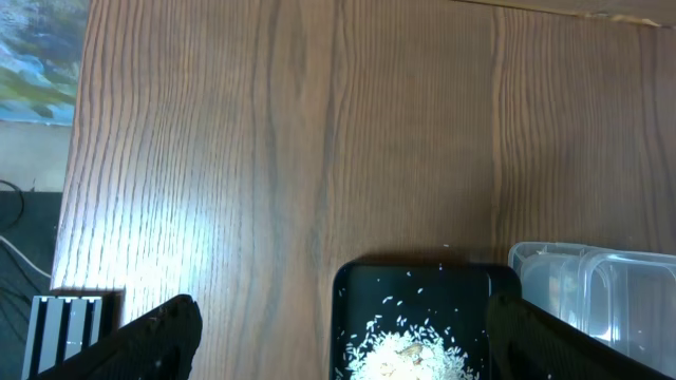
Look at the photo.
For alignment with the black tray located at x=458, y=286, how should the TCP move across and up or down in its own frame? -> 12.8cm right / 18.3cm down.
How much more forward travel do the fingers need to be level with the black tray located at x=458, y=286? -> Approx. 21.6cm.
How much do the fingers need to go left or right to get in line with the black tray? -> 12.8cm right.
